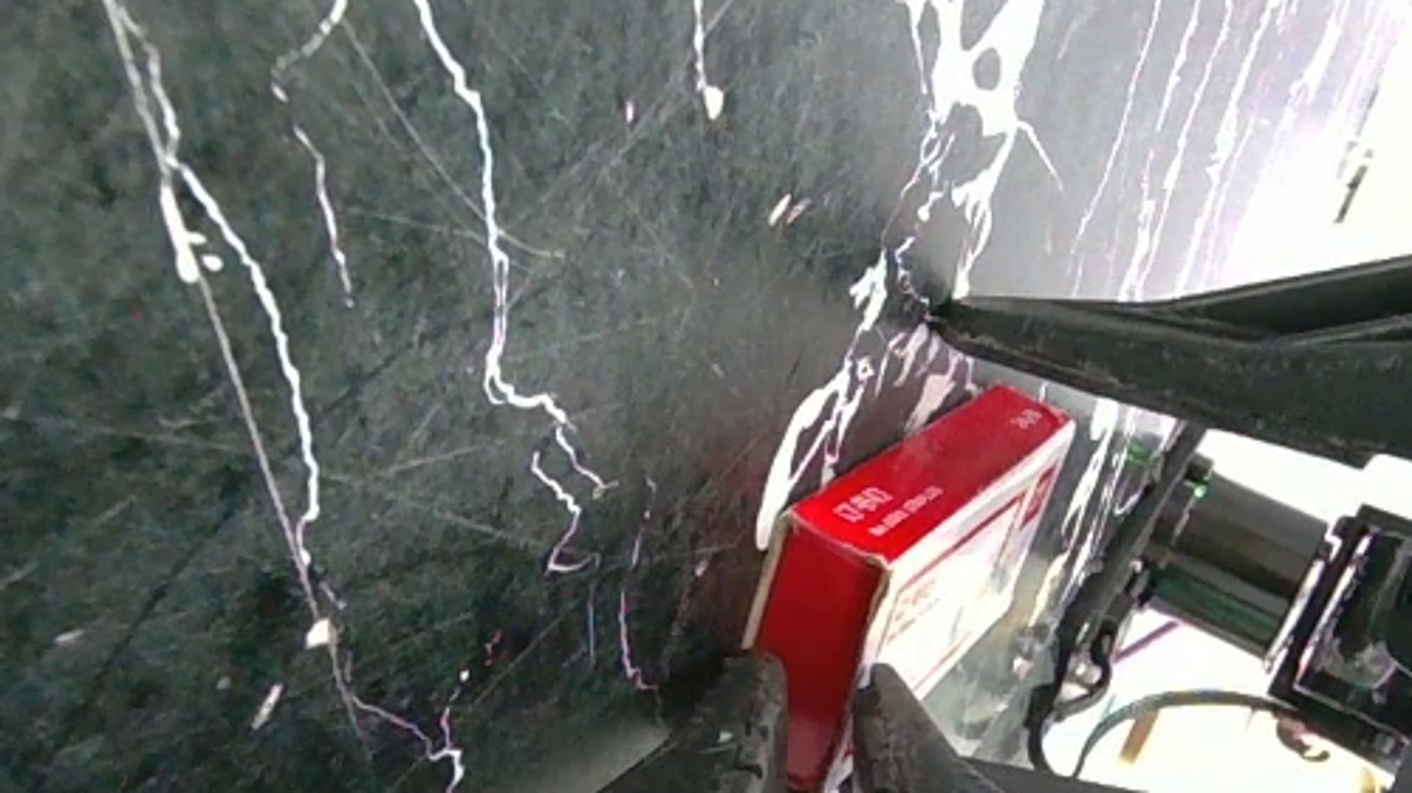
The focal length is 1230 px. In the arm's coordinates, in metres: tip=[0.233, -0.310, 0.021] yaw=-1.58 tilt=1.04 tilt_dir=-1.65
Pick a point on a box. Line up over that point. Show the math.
Box: pixel (893, 563)
Going straight down, the gripper lands at: (814, 679)
Gap right in the picture ≈ 0.010 m
Gap up in the picture ≈ 0.016 m
Picture right, in the arm's axes = (cos(yaw), sin(yaw)) = (cos(-1.58), sin(-1.58)) = (-0.009, -1.000)
Picture up, in the arm's axes = (-sin(yaw), cos(yaw)) = (1.000, -0.009)
Move = gap right × picture right + gap up × picture up = 0.010 × (-0.009, -1.000) + 0.016 × (1.000, -0.009) = (0.016, -0.010) m
New position = tip + move = (0.233, -0.310) + (0.016, -0.010) = (0.249, -0.320) m
Length of the move = √(0.016² + (-0.010)²) = 0.019 m
Lined up before moving (within 0.02 m)? 0.019 < 0.02, so yes
